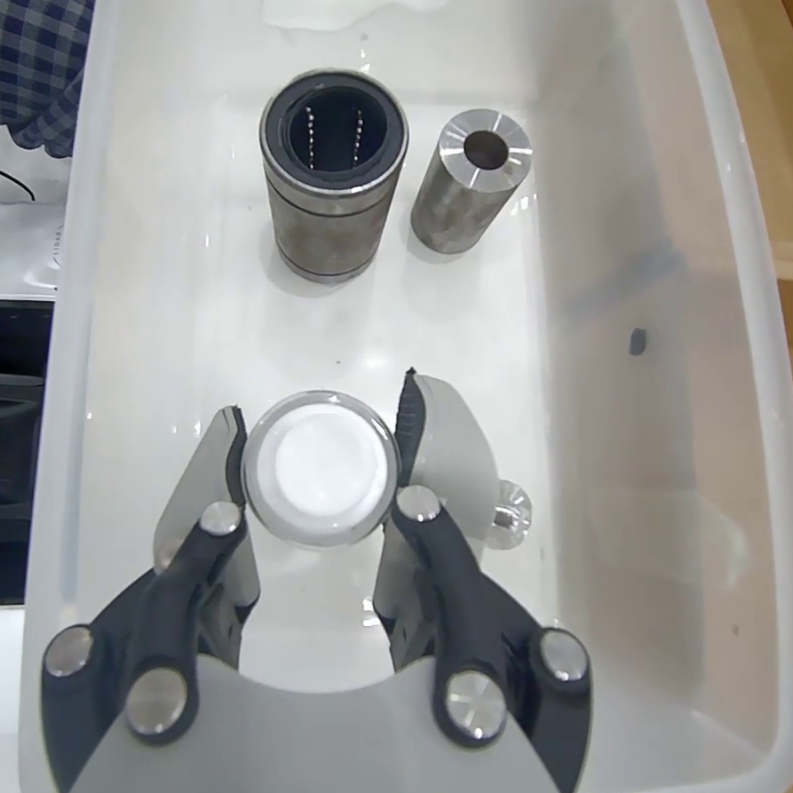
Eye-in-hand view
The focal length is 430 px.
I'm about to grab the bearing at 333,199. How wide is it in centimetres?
4.6 centimetres

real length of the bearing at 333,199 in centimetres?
8.0 centimetres

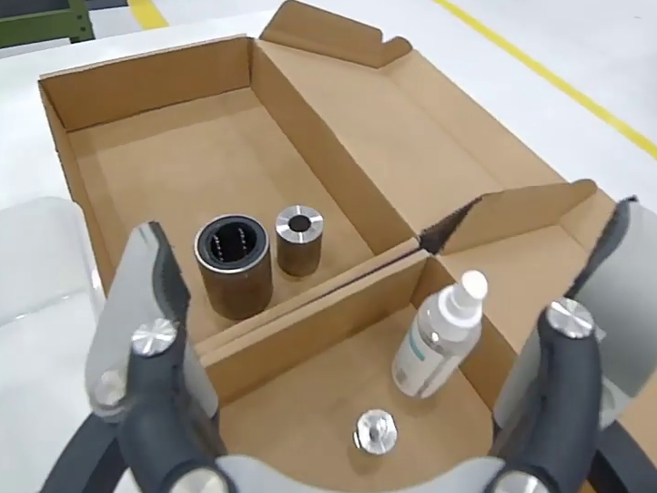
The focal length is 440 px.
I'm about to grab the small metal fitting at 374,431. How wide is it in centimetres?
2.9 centimetres

